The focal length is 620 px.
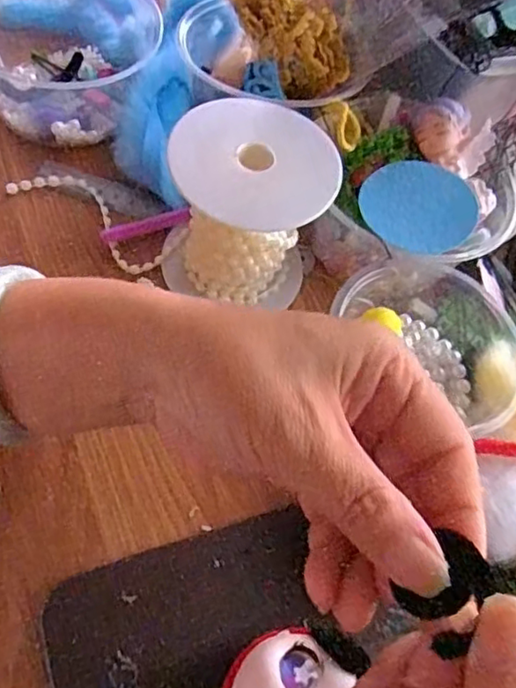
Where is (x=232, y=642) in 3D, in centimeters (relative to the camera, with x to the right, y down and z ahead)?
(-1.0, 12.1, 26.0)

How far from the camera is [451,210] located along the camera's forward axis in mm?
312

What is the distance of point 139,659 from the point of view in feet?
0.827

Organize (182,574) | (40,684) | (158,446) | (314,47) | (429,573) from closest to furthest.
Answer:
1. (429,573)
2. (40,684)
3. (182,574)
4. (158,446)
5. (314,47)

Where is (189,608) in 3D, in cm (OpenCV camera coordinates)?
(-2.9, 11.0, 26.4)

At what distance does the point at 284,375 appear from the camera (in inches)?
7.48

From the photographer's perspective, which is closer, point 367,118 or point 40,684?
point 40,684

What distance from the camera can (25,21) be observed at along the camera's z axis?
1.362 ft

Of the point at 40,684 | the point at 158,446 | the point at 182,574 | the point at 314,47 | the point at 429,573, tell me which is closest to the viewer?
the point at 429,573

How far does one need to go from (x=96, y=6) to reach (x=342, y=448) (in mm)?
367

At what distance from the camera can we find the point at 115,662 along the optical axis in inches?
9.85

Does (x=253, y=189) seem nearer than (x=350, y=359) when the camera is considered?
No

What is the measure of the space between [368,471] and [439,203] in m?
0.178

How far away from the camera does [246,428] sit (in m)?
0.191

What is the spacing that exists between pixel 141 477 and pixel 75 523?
35 millimetres

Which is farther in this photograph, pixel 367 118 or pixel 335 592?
pixel 367 118

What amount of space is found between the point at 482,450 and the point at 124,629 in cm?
17.1

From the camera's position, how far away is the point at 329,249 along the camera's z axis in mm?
341

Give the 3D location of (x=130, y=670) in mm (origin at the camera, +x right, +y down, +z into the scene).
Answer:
(-50, 128, 250)

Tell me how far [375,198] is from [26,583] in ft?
0.778

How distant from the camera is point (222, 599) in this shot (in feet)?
0.878

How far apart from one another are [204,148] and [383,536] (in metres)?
0.183

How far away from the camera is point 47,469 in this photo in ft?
0.921
